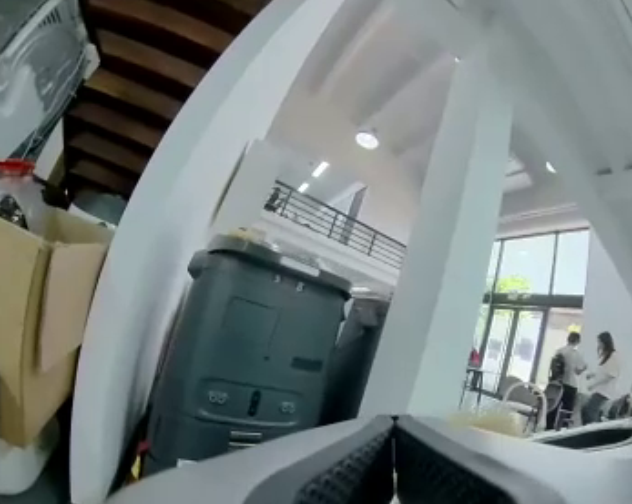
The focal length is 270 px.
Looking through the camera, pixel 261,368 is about 841mm away.
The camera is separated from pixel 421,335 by 722mm.
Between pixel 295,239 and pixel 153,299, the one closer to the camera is pixel 153,299.
